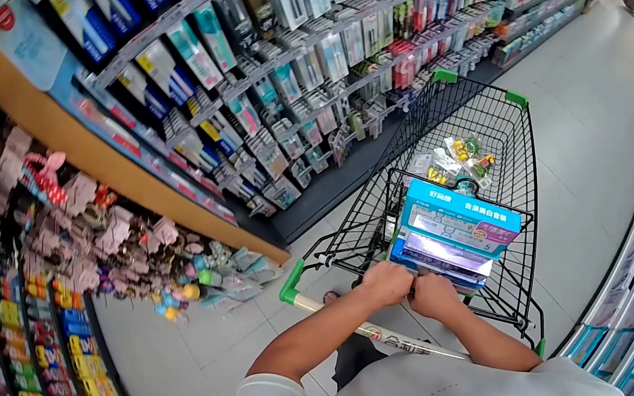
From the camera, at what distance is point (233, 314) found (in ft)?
4.702

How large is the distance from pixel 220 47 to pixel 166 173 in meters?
0.337

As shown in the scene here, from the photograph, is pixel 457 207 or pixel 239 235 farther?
pixel 239 235

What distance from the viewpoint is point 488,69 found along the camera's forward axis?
60.13 inches

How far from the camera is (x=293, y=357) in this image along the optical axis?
0.342m

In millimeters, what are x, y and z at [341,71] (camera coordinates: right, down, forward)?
(77, -452, 937)

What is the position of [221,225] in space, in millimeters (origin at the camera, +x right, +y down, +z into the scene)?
(-317, 92, 894)

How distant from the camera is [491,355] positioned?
0.328 metres

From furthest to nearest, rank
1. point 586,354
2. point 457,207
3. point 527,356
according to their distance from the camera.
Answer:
point 586,354 → point 457,207 → point 527,356

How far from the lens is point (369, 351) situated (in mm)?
700

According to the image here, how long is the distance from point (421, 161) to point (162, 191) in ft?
2.867

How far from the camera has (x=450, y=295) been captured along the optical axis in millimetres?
440

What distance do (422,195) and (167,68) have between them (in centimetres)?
64.7

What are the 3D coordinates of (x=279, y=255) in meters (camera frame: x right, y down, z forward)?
(-0.173, 0.254, 1.246)

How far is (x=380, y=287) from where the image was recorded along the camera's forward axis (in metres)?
0.484

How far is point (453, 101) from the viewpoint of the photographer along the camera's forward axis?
147.6 centimetres

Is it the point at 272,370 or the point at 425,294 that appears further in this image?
the point at 425,294

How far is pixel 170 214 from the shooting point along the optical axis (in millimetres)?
696

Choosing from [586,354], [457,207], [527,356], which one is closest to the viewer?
[527,356]

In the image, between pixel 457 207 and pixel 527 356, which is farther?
pixel 457 207

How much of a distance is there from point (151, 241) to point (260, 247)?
50.3 cm

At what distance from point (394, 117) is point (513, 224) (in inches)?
46.25

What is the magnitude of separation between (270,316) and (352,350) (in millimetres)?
779
